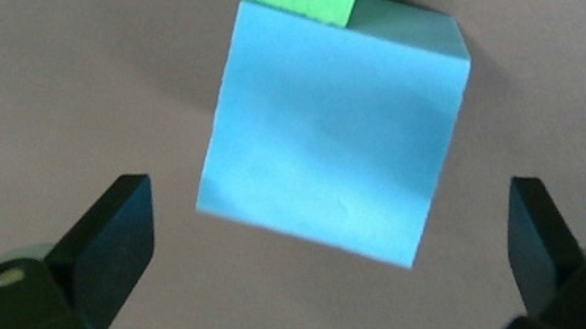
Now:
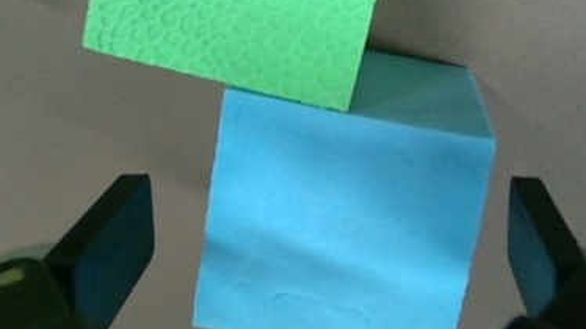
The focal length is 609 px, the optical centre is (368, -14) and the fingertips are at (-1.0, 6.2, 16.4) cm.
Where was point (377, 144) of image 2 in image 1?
[368, 59]
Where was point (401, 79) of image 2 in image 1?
[394, 14]
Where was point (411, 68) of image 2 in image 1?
[402, 9]
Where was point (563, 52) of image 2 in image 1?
[538, 8]
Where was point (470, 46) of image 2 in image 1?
out of view
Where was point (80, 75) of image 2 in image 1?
out of view
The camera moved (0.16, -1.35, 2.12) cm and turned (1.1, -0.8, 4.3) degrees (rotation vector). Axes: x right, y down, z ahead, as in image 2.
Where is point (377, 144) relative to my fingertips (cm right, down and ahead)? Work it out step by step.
Match in image 1: (368, 59)
Lens distortion: small
Corrected for the turn = (368, 59) rotated by (-1.1, 0.8, -4.3) degrees = (382, 70)
Disparity in y = 70 − 144 = -74 px
Pixels from centre = 70 − (-14) = 84 px
Depth = (focal length × move down − pixels from centre × move ahead) / disparity = (609 × (-1.35) − 84 × 2.12) / (-74) = (-822.15 − 178.08) / (-74) = -1000.23 / (-74) = 13.5 cm
Right of the camera = (x − centre x) × depth / focal length = (377 − 368) × 13.5 / 609 = 0.2 cm
Down from the camera = (y − centre y) × depth / focal length = (144 − (-14)) × 13.5 / 609 = 3.5 cm
From the fingertips = (right, down, depth) − fingertips = (0.2, 3.5, 13.5) − (-1.0, 6.2, 16.4) = (1.2, -2.7, -2.9) cm
Between the fingers? no
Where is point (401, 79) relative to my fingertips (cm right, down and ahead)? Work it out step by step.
Match in image 1: (394, 14)
Lens distortion: small
Corrected for the turn = (394, 14) rotated by (-1.1, 0.8, -4.3) degrees = (405, 23)
Disparity in y = 23 − 79 = -56 px
Pixels from centre = 23 − (-14) = 37 px
Depth = (focal length × move down − pixels from centre × move ahead) / disparity = (609 × (-1.35) − 37 × 2.12) / (-56) = (-822.15 − 78.44) / (-56) = -900.59 / (-56) = 16.1 cm
Right of the camera = (x − centre x) × depth / focal length = (401 − 368) × 16.1 / 609 = 0.9 cm
Down from the camera = (y − centre y) × depth / focal length = (79 − (-14)) × 16.1 / 609 = 2.5 cm
From the fingertips = (right, down, depth) − fingertips = (0.9, 2.5, 16.1) − (-1.0, 6.2, 16.4) = (1.9, -3.7, -0.3) cm
Between the fingers? no
